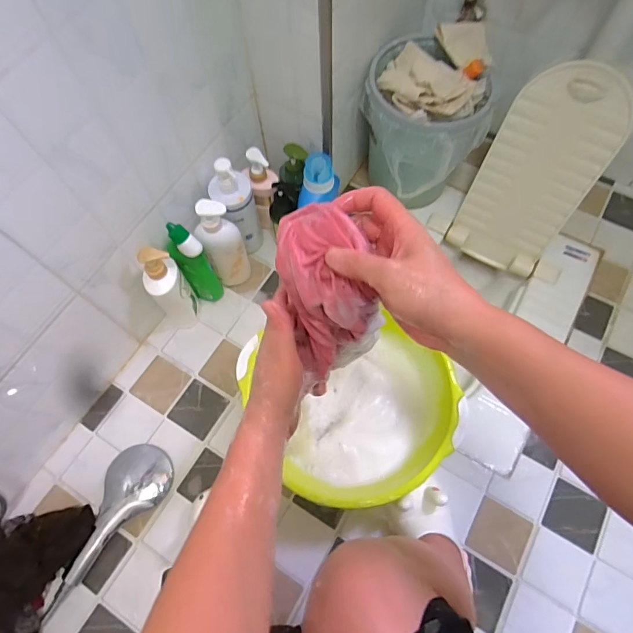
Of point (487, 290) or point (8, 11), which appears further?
point (487, 290)

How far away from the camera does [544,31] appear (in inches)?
34.87

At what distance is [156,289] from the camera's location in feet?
2.547

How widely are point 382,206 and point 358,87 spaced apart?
2.135 feet

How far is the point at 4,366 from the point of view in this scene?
63.9cm

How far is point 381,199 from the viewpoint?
0.323m

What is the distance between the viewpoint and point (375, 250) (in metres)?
0.352

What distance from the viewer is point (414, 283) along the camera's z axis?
0.934 ft

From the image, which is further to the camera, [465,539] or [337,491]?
[465,539]

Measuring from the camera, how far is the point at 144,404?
866 millimetres

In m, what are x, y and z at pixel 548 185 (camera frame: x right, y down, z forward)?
(0.493, -0.277, 0.898)

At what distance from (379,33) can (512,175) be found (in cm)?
40.0

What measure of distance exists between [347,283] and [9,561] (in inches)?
30.56

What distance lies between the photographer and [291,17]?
68.2cm

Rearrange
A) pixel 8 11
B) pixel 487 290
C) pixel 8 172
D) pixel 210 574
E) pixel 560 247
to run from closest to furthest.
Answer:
1. pixel 210 574
2. pixel 8 11
3. pixel 8 172
4. pixel 560 247
5. pixel 487 290

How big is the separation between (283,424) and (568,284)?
2.873 ft

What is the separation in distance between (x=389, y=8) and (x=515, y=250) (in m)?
0.574

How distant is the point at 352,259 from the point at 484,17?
0.923m

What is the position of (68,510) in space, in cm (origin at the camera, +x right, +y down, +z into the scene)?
(-45.8, 35.7, 78.0)

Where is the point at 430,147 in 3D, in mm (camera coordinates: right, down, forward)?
(218, -322, 807)

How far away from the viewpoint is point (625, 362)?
892 millimetres

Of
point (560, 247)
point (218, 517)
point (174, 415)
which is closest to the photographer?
point (218, 517)
